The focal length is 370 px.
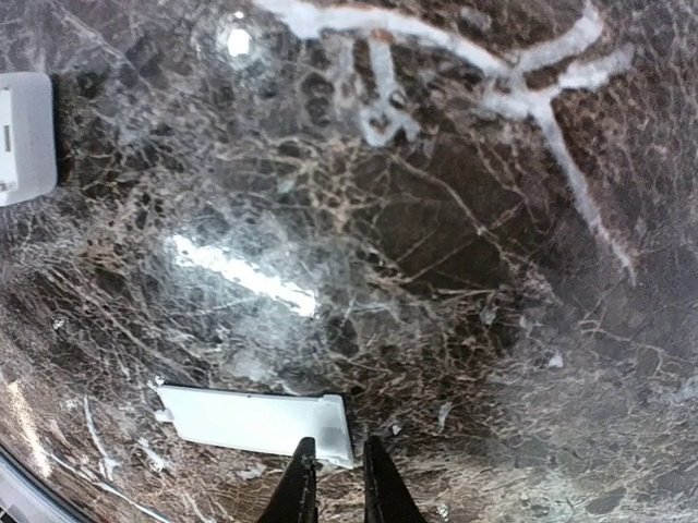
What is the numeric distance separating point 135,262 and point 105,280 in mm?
17

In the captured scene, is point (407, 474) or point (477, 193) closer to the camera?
point (477, 193)

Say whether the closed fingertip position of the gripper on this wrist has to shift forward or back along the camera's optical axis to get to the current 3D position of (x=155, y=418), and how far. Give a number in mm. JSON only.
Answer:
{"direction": "forward", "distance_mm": 22}

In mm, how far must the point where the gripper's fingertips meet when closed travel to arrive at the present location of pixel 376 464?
20

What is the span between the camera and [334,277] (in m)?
0.080

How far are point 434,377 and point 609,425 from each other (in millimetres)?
57

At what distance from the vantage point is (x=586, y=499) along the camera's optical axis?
9.2cm

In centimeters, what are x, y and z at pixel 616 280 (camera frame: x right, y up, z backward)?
(6.1, -0.4, -6.7)

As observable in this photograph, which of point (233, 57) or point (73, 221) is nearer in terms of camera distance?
point (233, 57)

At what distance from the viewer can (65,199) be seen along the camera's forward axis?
0.089 metres

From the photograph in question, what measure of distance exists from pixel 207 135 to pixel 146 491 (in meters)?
0.172

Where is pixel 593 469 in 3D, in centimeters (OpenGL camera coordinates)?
(8.1, -6.5, -8.7)

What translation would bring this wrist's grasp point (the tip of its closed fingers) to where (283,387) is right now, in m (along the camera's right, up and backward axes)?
(-0.015, 0.019, -0.002)

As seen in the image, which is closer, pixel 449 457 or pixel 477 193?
pixel 477 193

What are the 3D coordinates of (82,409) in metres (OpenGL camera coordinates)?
(-0.113, -0.065, -0.129)

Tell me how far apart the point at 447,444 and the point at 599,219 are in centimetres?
6.9

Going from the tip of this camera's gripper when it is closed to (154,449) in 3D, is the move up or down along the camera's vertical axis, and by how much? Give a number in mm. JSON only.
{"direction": "down", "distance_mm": 23}

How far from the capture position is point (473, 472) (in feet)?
0.310

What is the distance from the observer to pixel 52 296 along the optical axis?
106 millimetres

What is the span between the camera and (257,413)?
10.1cm

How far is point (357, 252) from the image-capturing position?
3.04 inches

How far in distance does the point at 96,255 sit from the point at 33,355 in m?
0.086

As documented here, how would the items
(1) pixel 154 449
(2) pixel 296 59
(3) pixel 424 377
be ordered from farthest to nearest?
(1) pixel 154 449 → (3) pixel 424 377 → (2) pixel 296 59

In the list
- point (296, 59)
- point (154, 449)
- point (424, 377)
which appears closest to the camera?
point (296, 59)

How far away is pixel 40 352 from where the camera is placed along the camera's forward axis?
0.402 ft

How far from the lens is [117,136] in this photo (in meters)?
0.079

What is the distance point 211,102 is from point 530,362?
0.304 ft
